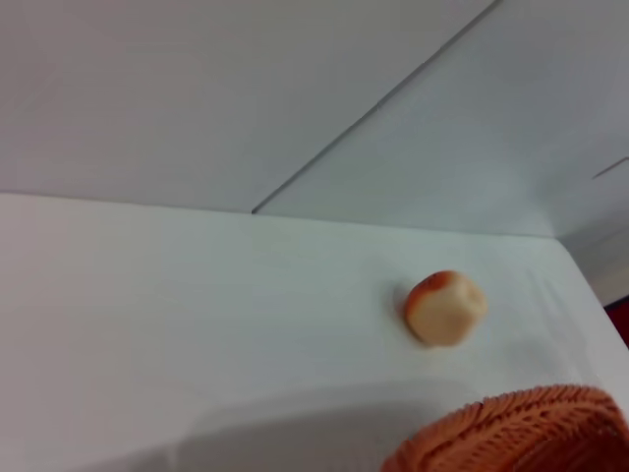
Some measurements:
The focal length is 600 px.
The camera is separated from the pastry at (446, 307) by 17.8 inches.
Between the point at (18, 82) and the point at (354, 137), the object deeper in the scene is the point at (354, 137).
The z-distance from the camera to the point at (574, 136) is 19.4 inches.
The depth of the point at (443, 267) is 21.9 inches.
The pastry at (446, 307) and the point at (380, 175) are 4.4 inches apart.
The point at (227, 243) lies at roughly 14.7 inches from the camera.
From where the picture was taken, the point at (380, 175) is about 17.4 inches away.
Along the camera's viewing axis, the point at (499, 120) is 16.9 inches out.
